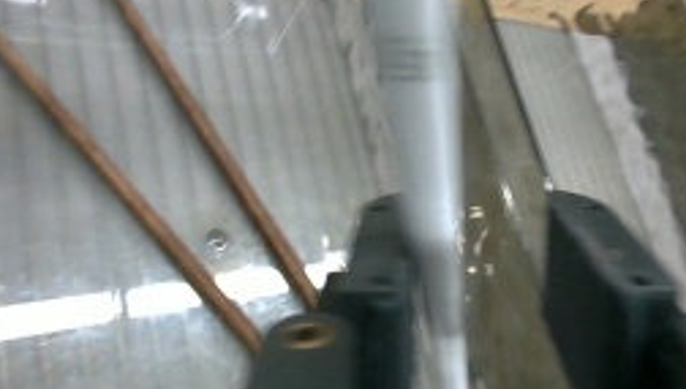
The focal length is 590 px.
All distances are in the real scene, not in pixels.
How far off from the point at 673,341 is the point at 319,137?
0.20m

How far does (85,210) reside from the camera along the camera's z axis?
0.21m

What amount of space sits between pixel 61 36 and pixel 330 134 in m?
0.11

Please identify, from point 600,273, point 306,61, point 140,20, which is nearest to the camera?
point 600,273

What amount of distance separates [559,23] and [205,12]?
0.23 m

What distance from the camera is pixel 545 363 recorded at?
18.4 cm

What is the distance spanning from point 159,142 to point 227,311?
0.224ft

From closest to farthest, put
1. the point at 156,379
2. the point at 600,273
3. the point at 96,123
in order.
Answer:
the point at 600,273
the point at 156,379
the point at 96,123

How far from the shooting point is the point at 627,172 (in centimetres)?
33.7

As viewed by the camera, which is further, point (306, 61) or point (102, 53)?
point (306, 61)

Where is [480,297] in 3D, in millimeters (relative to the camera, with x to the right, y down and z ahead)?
(50, 37, 209)

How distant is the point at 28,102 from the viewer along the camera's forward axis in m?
0.22

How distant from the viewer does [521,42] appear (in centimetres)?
34.3

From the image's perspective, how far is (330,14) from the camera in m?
0.29

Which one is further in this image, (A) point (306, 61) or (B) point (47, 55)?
(A) point (306, 61)

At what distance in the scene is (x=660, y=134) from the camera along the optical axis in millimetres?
332

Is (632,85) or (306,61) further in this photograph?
(632,85)

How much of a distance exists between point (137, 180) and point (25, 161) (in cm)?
3.4

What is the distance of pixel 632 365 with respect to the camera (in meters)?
0.07

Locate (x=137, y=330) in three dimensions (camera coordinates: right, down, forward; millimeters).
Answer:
(-66, 44, 203)

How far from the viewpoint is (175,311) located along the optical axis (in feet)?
0.69

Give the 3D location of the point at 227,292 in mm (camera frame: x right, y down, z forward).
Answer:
(-40, 35, 218)

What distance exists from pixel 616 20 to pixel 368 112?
202mm
